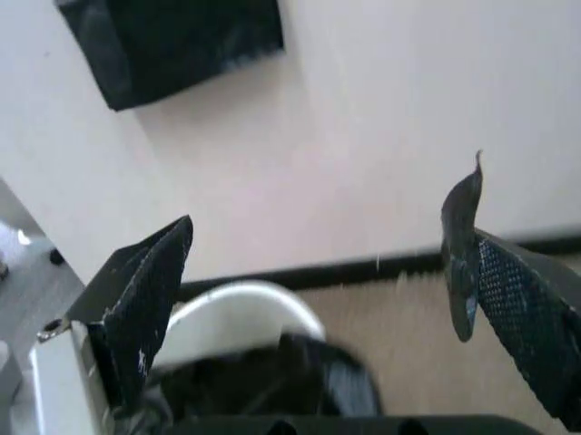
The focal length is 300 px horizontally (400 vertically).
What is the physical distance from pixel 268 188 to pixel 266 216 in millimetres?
52

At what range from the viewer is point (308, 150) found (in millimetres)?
510

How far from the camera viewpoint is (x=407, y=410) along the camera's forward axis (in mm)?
481

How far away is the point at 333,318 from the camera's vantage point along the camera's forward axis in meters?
0.62

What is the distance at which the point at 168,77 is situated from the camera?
0.43 metres

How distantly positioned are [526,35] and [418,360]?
0.40 meters

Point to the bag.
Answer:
(281, 381)

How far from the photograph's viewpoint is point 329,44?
16.53 inches

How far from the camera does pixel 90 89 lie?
1.678ft

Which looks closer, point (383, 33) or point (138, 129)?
point (383, 33)

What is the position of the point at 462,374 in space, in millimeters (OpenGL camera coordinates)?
(289, -191, -482)

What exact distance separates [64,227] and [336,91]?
68.2cm

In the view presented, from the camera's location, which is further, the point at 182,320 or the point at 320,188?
the point at 320,188

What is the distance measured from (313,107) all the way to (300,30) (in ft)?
0.29

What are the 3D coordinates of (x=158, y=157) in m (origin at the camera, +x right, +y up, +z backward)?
(-0.248, 0.091, -0.564)

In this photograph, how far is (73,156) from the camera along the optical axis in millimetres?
591

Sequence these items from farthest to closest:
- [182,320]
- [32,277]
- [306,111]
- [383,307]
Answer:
1. [32,277]
2. [383,307]
3. [306,111]
4. [182,320]

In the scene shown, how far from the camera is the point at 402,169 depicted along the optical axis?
0.50 metres
